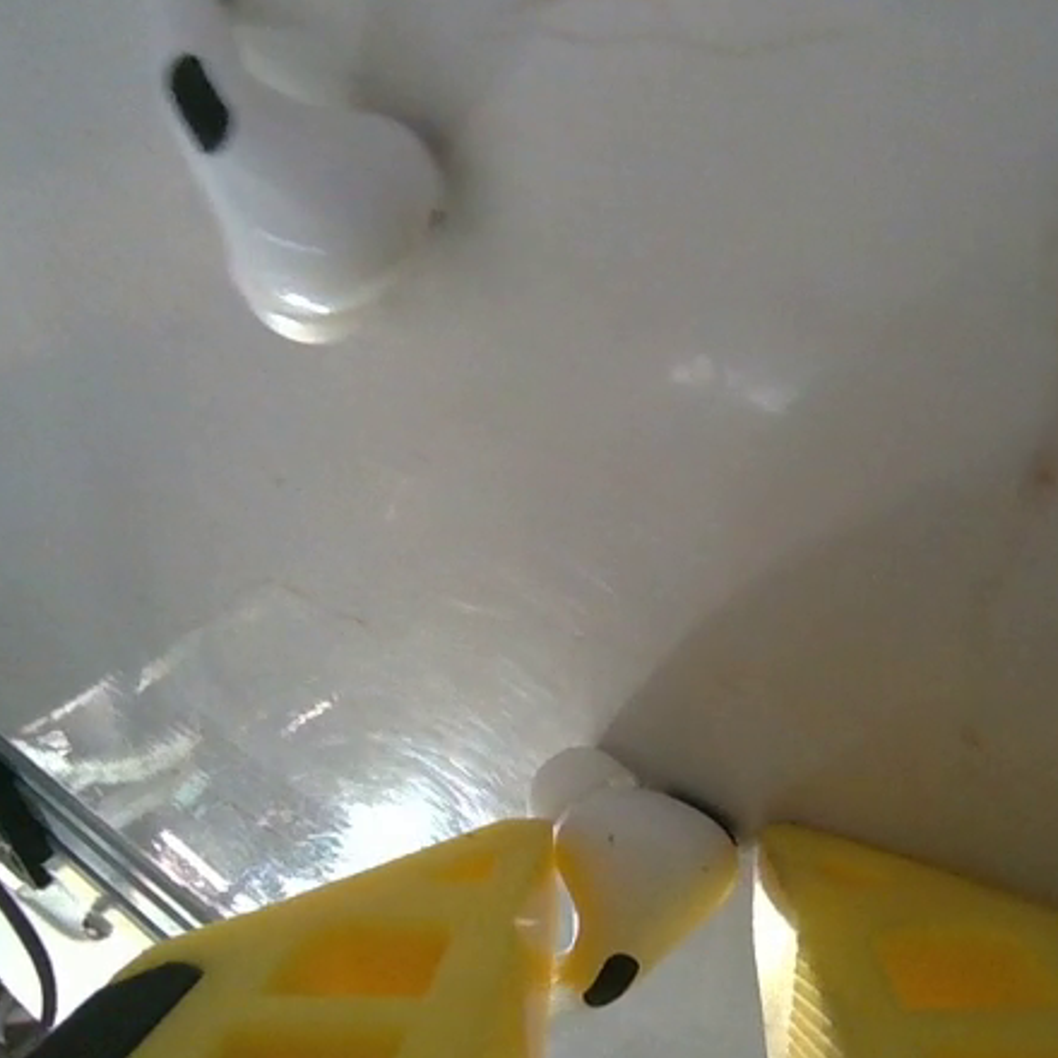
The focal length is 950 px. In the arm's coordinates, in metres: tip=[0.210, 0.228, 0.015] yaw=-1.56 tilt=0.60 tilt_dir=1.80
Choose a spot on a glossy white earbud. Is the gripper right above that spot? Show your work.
Glossy white earbud: pixel (643, 862)
Spot straight below the gripper: (660, 864)
Error right in the picture ≈ 0.000 m
Error up in the picture ≈ 0.004 m
Picture right, in the arm's axes = (cos(yaw), sin(yaw)) = (cos(-1.56), sin(-1.56)) = (0.011, -1.000)
Picture up, in the arm's axes = (-sin(yaw), cos(yaw)) = (1.000, 0.011)
Move = error right × picture right + error up × picture up = 0.000 × (0.011, -1.000) + 0.004 × (1.000, 0.011) = (0.004, 0.000) m
New position = tip + move = (0.210, 0.228) + (0.004, 0.000) = (0.214, 0.228) m
Distance to move = √(0.004² + 0.000²) = 0.004 m
Lined up (within 0.02 m)? 0.004 < 0.02, so yes
